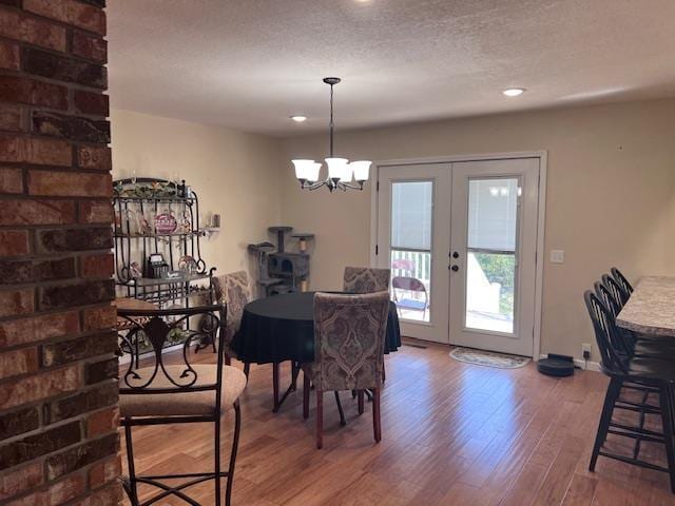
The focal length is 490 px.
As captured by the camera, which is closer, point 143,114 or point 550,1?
point 550,1

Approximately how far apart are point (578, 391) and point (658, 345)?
928 mm

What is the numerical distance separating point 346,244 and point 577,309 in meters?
2.55

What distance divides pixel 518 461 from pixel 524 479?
0.63ft

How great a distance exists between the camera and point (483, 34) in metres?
2.54

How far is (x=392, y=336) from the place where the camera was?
3.48 metres

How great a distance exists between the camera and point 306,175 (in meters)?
3.34

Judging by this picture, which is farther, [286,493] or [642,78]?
[642,78]

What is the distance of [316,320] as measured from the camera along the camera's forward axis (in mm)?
2902

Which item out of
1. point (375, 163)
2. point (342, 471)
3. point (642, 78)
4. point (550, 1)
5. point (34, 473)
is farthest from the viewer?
point (375, 163)

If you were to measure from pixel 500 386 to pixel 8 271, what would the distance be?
12.3 feet

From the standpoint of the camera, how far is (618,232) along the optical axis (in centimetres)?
423

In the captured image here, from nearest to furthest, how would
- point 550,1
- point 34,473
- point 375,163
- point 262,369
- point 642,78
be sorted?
point 34,473, point 550,1, point 642,78, point 262,369, point 375,163

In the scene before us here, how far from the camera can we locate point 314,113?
15.1 feet

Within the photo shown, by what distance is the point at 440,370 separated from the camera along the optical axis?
4.41 metres

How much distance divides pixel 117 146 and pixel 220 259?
1.67m

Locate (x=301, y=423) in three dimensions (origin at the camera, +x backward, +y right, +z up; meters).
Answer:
(-3.34, -0.25, -1.16)

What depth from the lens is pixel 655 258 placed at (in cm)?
408

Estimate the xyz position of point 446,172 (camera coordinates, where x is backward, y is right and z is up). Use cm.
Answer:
(-502, 112, 83)

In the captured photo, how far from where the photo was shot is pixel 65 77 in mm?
1123

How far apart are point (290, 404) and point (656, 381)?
233 cm

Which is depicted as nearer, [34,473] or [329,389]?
[34,473]

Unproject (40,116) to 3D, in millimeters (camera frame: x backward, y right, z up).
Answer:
(-1089, -659, 303)
